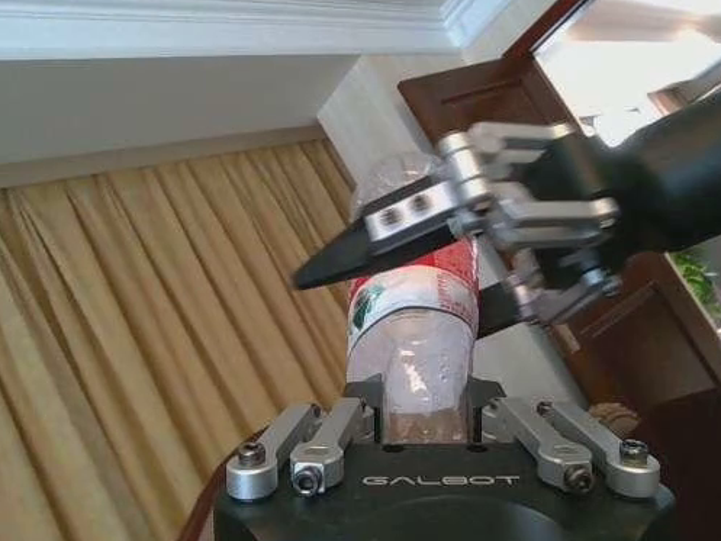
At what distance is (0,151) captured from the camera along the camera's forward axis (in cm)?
194.5

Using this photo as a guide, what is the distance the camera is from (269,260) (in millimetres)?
2768

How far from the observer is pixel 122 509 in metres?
1.950

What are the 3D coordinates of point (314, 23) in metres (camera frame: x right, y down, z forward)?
(-0.189, -1.015, 2.346)

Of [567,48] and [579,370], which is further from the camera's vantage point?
[567,48]

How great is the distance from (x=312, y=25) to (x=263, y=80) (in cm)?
31.9

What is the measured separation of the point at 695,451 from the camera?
0.627 m

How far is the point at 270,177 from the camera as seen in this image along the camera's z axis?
3.001m

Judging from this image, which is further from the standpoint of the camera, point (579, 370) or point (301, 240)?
point (301, 240)

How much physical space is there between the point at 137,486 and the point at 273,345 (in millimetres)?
774

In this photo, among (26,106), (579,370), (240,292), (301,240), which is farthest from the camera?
(301,240)

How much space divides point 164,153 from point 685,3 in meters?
2.314

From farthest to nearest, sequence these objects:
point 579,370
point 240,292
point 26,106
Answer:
point 240,292, point 579,370, point 26,106

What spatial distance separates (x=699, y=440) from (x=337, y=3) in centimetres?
229.6

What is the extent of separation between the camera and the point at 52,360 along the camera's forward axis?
2061 millimetres

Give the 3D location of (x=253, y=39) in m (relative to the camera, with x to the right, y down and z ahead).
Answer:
(-0.393, -0.850, 2.112)

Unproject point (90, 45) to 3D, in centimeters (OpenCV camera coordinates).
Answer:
(-80.0, -67.0, 172.9)

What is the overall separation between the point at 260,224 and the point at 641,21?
6.474 feet

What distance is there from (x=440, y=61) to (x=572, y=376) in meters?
1.622

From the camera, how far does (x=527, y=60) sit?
2.683 metres

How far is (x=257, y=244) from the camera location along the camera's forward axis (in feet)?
9.092

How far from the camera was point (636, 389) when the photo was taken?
212.8 centimetres
